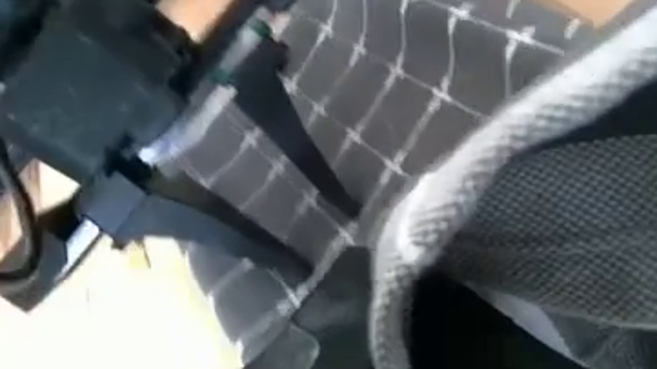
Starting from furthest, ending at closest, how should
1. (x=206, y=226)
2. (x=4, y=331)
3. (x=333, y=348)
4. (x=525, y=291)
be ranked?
1. (x=4, y=331)
2. (x=206, y=226)
3. (x=525, y=291)
4. (x=333, y=348)

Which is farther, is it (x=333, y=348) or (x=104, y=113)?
(x=104, y=113)

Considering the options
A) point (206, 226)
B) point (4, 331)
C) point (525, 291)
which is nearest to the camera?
point (525, 291)

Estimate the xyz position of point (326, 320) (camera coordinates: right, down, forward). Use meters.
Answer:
(0.000, 0.016, 0.072)

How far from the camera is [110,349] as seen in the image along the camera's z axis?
33.6 cm

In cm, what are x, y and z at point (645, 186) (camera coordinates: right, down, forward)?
(5.2, 0.0, 9.7)

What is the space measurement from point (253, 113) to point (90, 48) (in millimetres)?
80

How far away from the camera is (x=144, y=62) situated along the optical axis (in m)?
0.169

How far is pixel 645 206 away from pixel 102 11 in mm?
143

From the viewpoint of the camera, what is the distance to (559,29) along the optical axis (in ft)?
0.706

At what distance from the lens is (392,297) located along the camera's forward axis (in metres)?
0.077

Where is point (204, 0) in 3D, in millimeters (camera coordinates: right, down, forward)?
(-94, -140, 446)

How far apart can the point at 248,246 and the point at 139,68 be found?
100 millimetres

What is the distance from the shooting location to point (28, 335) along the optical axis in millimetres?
411

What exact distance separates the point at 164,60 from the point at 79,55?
24 mm

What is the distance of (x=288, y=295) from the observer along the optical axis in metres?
0.259

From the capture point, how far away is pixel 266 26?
0.747 feet

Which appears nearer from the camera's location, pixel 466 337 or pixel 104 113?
pixel 466 337

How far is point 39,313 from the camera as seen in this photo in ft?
1.362

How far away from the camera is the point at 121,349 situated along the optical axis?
329 mm

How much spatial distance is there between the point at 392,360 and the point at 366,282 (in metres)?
0.013

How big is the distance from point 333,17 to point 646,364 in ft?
0.805

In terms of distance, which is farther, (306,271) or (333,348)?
(306,271)
